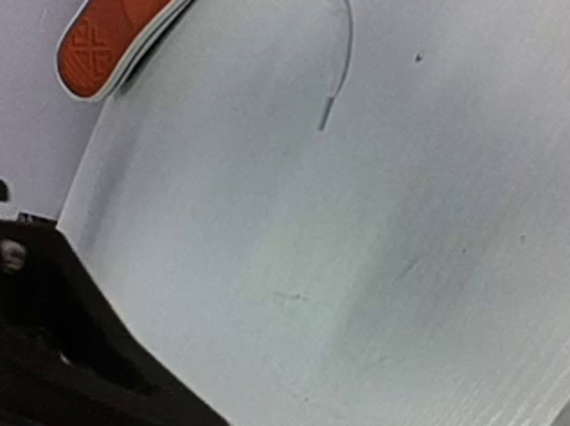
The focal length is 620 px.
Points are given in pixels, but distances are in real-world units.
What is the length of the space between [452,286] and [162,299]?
222 mm

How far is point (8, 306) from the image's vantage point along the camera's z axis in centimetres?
12.2

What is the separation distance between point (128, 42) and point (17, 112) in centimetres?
16.0

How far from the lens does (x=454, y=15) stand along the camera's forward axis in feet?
0.78

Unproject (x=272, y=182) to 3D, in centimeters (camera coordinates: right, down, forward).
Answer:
(-0.6, -1.5, 31.6)

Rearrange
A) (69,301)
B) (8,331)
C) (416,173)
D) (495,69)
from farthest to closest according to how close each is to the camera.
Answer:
(416,173)
(495,69)
(69,301)
(8,331)

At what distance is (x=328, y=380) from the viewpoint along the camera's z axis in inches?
10.05

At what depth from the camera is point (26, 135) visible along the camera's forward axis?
561mm

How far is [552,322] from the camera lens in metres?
0.18

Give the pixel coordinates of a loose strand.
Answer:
(342,15)

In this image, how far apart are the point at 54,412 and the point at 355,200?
0.19 m

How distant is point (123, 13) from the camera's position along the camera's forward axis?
1.483ft

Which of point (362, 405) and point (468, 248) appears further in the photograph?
point (362, 405)

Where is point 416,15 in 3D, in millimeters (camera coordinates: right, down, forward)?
(55, -86, 256)

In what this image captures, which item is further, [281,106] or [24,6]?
[24,6]

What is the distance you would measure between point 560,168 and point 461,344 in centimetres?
6.9

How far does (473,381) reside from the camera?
198 millimetres

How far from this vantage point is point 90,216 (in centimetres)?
52.8
